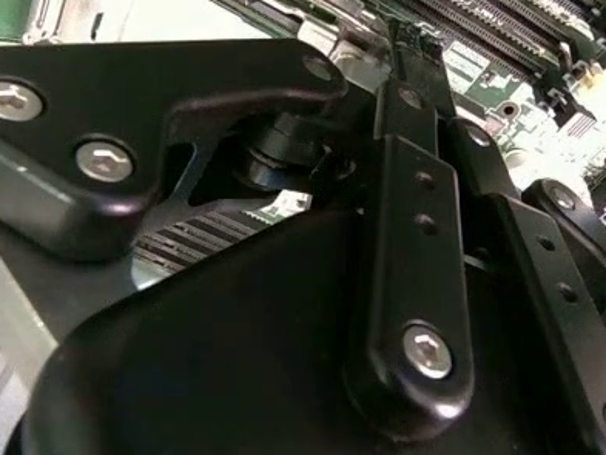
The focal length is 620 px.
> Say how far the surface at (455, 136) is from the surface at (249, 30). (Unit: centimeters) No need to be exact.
I get 6 cm.
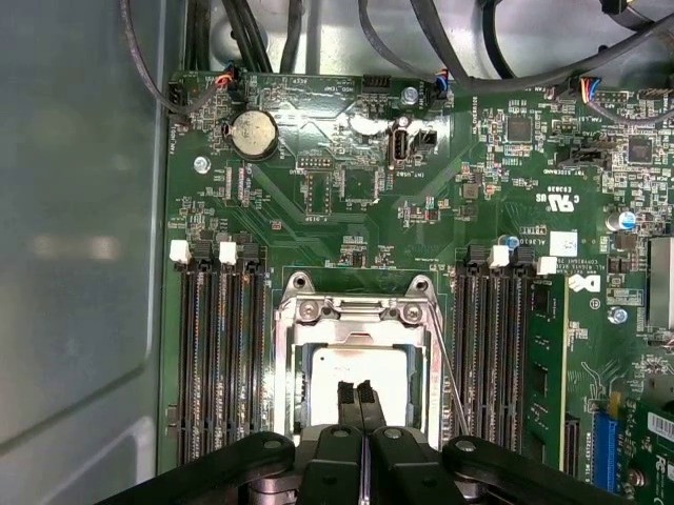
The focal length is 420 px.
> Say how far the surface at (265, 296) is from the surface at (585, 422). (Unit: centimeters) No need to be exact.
I get 16 cm.
